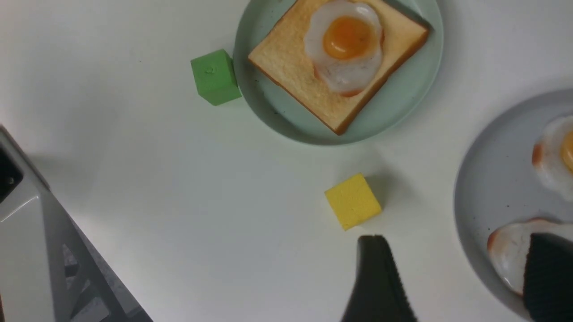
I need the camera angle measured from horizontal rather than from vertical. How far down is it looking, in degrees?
72°.
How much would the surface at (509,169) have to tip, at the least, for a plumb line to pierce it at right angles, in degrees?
1°.
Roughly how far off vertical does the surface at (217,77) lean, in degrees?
90°.
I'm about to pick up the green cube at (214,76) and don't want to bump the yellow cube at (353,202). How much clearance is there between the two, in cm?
13.0 cm.
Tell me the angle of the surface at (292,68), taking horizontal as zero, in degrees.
0°.
